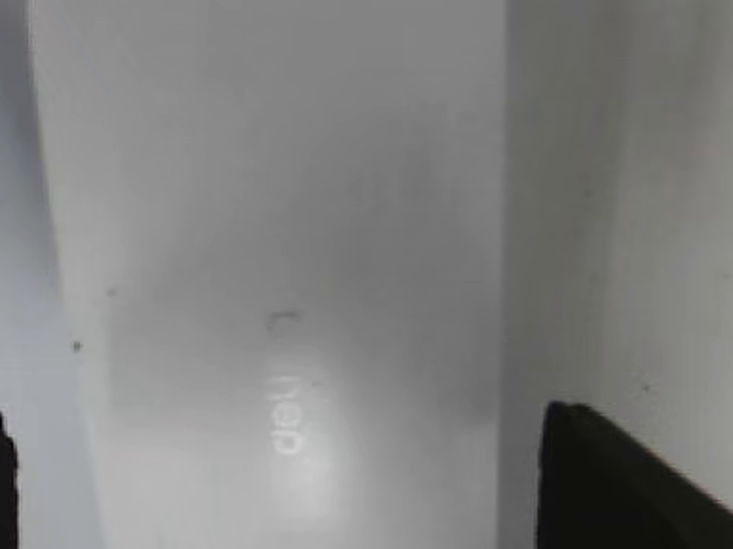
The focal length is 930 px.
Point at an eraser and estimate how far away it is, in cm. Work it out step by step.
Pixel: (272, 236)
Opposite edges: (63, 287), (500, 287)
Span in pixels = 500 − 63 = 437 px
True span ≈ 6.3 cm
Distance from the camera = focal length × true span ÷ span in pixels = 930 × 6.3 ÷ 437 = 13.4 cm
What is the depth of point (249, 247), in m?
0.132
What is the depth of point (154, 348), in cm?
13.7
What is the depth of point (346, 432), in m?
0.141
